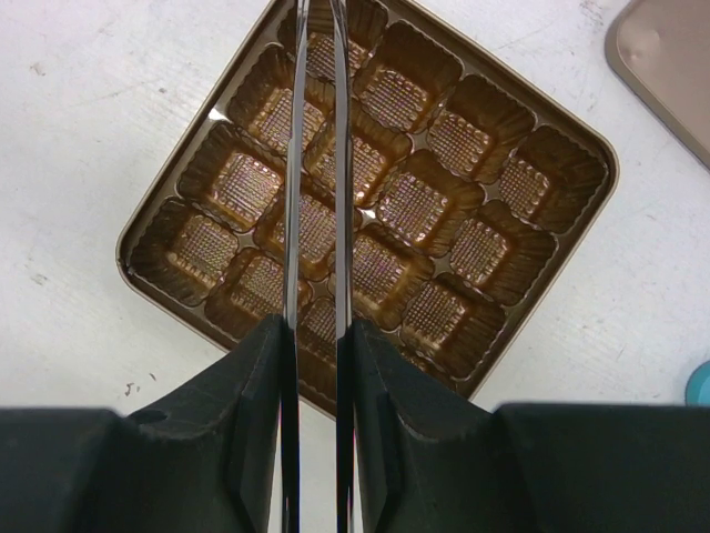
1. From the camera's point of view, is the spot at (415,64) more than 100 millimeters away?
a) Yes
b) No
a)
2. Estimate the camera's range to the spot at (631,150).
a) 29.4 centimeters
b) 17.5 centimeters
a)
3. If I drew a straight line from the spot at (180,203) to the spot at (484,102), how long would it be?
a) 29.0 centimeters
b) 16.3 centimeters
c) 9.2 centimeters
b)
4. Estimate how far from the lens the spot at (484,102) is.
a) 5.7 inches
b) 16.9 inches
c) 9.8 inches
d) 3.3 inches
c)
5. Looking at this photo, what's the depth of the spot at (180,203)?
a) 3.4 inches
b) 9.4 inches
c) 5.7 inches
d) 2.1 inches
b)
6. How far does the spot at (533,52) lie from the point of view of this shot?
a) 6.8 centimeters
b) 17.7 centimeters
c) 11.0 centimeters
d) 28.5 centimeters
d)
